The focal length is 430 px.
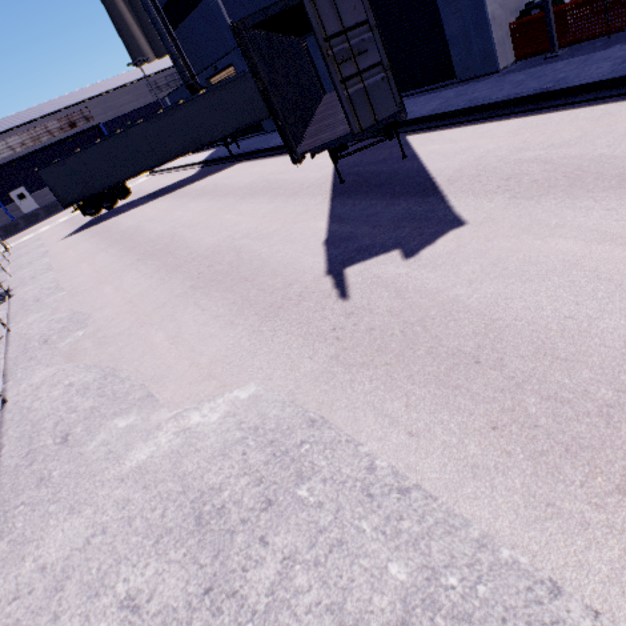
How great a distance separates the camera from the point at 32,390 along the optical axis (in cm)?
767

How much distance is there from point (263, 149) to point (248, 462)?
1911 cm

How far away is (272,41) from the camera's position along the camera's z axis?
9490mm

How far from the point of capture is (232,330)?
648 cm

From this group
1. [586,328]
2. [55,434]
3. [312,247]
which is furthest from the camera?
[312,247]

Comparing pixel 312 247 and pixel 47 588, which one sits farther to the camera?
pixel 312 247

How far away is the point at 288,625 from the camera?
2732 mm

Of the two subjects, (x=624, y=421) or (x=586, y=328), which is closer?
(x=624, y=421)

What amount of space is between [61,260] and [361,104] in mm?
16266

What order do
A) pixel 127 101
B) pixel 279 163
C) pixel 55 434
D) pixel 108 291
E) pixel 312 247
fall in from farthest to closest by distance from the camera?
pixel 127 101, pixel 279 163, pixel 108 291, pixel 312 247, pixel 55 434

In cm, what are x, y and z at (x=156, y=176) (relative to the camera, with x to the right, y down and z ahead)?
(-1265, -1129, 3525)

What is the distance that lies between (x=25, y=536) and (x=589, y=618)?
4787mm

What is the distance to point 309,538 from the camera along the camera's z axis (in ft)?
10.2

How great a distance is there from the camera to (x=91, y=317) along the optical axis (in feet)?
32.9

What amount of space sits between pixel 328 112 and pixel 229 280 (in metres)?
6.04

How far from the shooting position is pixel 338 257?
6.98m

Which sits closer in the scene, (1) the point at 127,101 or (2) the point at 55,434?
(2) the point at 55,434

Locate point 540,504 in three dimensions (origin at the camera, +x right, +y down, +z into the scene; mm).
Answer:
(1432, 1189, 2668)

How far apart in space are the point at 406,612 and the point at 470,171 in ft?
23.5

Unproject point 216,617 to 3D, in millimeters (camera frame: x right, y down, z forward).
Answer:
(-600, 1932, 2981)

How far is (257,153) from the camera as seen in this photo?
21.2 metres

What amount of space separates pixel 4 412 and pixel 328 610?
268 inches

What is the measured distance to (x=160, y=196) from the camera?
915 inches
